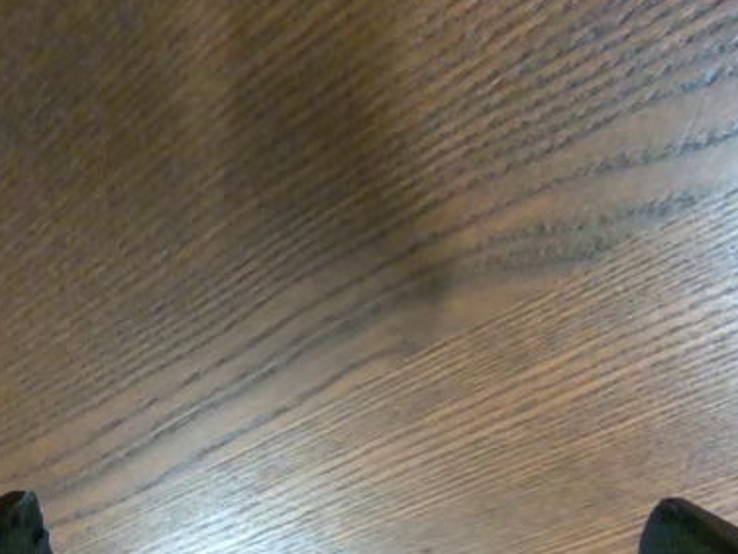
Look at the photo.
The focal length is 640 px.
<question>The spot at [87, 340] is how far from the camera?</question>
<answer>roughly 6 in</answer>
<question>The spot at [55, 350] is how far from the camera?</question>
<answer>roughly 6 in</answer>
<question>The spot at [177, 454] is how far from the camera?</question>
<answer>roughly 7 in</answer>
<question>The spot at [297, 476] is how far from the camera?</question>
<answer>roughly 7 in</answer>
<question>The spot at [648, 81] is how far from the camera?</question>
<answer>roughly 5 in</answer>
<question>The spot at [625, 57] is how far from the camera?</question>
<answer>roughly 5 in</answer>
